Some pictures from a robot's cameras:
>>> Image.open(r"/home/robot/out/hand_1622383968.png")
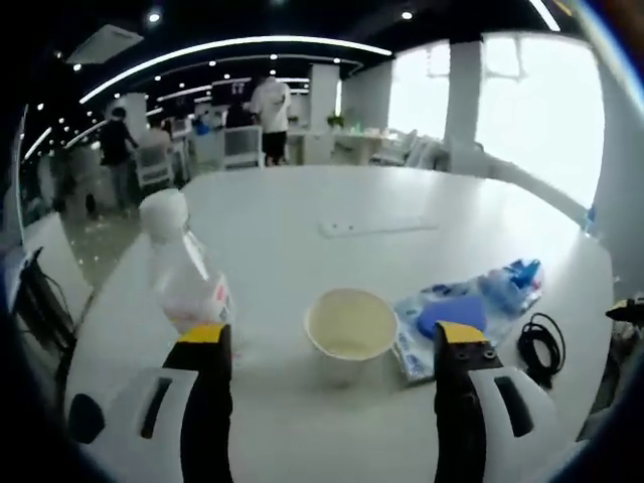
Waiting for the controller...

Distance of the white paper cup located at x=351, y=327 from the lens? Estimated at 18.6 cm.
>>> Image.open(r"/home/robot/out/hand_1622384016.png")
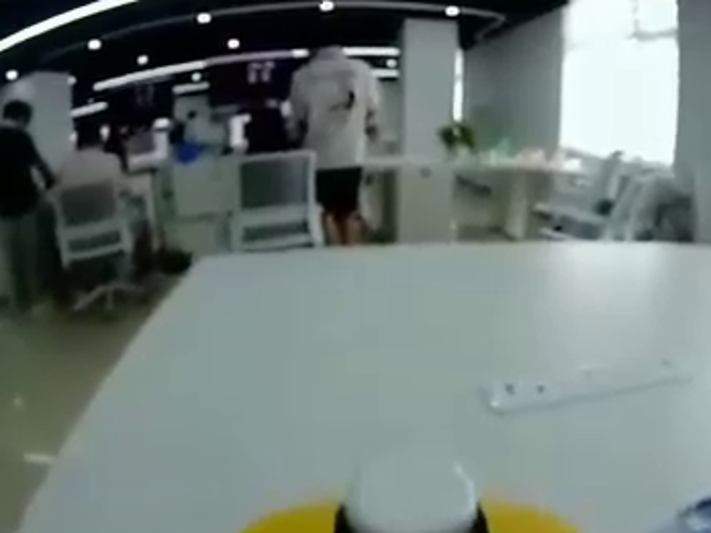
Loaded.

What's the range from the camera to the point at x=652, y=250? The depth is 95.0 cm.
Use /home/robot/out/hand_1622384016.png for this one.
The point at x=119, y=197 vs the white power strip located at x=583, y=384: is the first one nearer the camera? No.
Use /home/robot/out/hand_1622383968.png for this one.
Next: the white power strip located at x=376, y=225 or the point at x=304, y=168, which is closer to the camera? The white power strip located at x=376, y=225, it seems.
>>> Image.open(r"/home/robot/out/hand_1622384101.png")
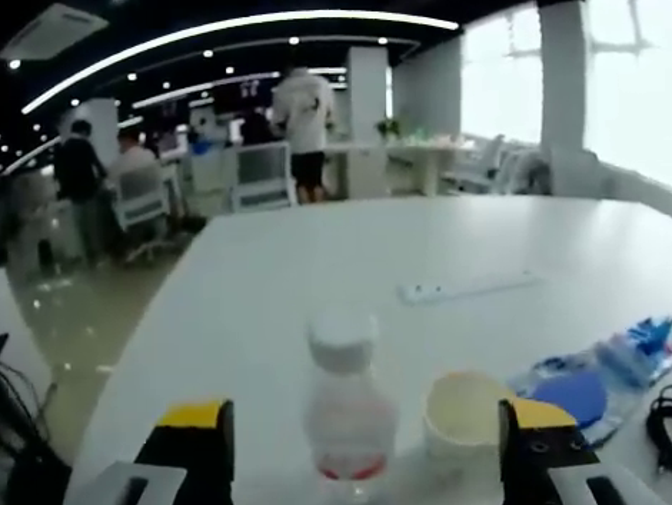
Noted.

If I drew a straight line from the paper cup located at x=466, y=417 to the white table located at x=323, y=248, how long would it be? They're about 48.9 cm apart.
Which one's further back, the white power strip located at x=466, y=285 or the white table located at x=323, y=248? Probably the white table.
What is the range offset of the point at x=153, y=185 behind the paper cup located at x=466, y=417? The point at x=153, y=185 is farther by 212.0 cm.
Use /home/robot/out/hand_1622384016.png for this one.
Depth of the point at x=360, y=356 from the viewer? 50.6 cm.
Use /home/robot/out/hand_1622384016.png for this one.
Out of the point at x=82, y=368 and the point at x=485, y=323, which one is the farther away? That would be the point at x=82, y=368.
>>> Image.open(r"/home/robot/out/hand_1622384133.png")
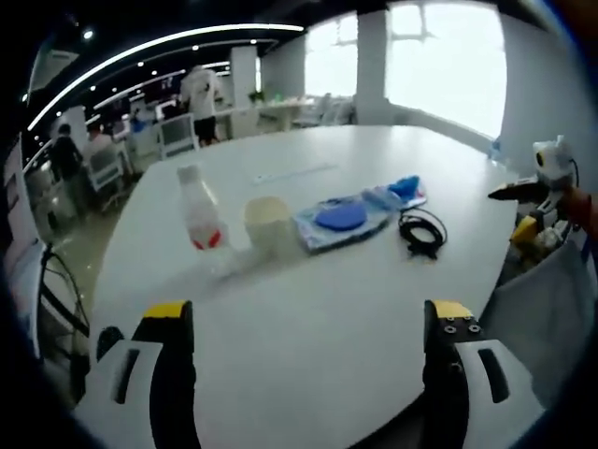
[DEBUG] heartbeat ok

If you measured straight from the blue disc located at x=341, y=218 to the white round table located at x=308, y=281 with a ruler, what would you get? About 15.1 cm apart.
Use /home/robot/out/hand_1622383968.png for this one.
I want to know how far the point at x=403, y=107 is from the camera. Approximately 349.5 cm.
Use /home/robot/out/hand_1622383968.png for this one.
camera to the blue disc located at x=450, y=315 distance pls The blue disc located at x=450, y=315 sits about 23.2 cm away.
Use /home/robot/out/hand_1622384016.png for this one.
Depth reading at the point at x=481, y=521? Estimated at 8.3 cm.
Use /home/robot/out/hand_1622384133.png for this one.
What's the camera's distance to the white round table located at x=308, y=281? About 28.0 cm from the camera.
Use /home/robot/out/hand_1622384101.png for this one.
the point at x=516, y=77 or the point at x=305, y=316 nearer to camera The point at x=305, y=316 is nearer.
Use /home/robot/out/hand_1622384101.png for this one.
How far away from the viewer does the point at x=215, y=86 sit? I'd estimate 254.9 cm.
